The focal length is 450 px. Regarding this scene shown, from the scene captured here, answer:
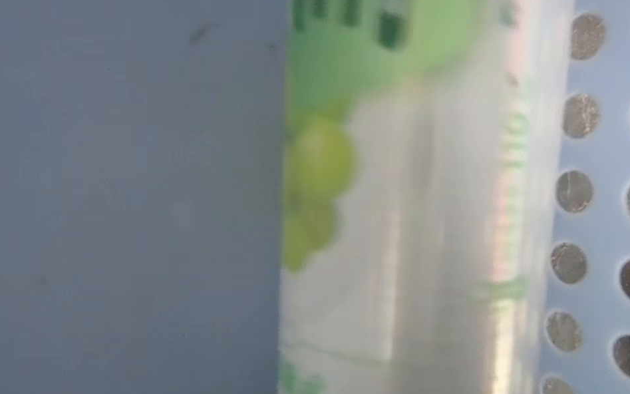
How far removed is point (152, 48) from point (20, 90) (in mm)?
19

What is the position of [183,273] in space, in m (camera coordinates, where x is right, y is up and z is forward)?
(-0.023, -0.014, 0.089)

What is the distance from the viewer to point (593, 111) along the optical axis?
0.089 m

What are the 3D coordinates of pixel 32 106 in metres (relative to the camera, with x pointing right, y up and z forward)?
(-0.040, 0.012, 0.076)

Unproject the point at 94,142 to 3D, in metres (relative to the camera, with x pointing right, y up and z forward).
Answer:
(-0.034, 0.008, 0.080)

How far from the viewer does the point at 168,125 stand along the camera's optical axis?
0.278 ft

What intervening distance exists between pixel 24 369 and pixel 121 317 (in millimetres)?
14

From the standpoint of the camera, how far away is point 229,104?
0.293 feet

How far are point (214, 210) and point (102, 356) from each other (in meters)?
0.029

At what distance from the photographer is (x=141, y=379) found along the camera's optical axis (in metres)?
0.087

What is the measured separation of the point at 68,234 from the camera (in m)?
0.080

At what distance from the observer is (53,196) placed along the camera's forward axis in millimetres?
79

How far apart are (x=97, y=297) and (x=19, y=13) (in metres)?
0.041

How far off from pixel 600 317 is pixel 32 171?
0.362ft

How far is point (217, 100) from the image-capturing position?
88 millimetres

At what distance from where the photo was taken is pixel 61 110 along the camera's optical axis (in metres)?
0.078

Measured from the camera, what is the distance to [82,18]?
7.8 centimetres

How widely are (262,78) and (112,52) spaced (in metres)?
0.025
